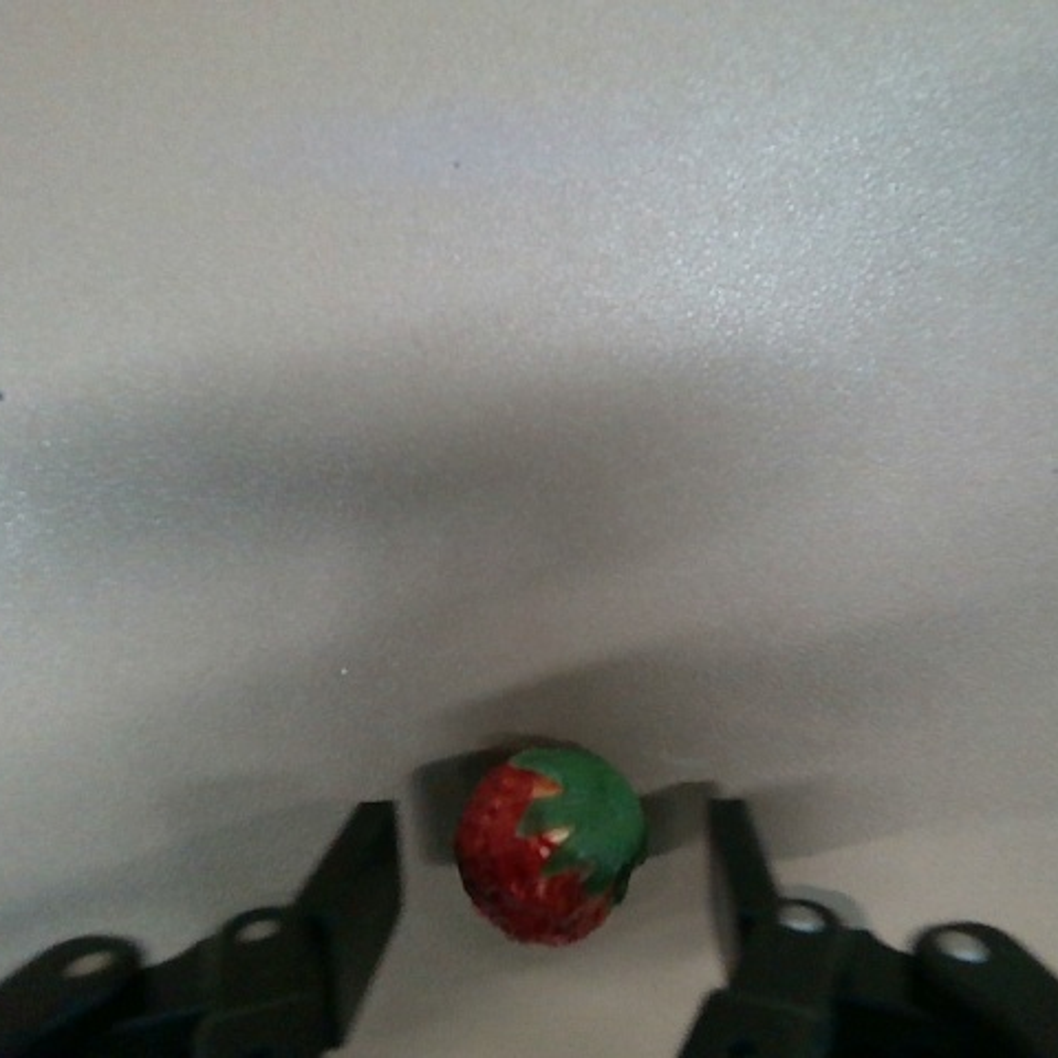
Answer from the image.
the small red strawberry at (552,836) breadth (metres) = 0.03
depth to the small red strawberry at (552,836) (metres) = 0.14
